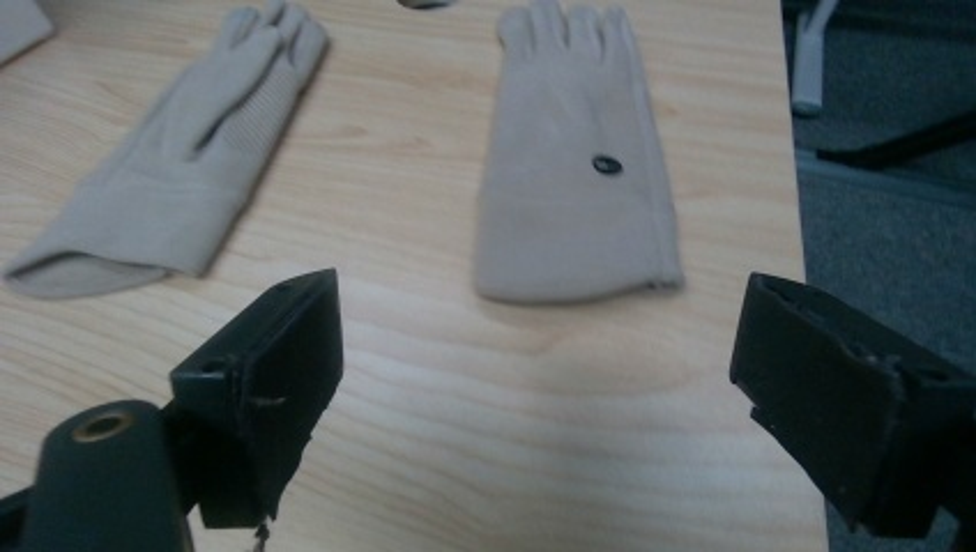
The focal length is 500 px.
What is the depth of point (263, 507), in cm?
6.8
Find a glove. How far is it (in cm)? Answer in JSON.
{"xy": [578, 235], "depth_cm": 21.2}
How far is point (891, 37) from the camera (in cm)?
147.1
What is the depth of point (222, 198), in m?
0.234
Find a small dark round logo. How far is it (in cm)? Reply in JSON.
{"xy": [608, 166], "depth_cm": 23.6}
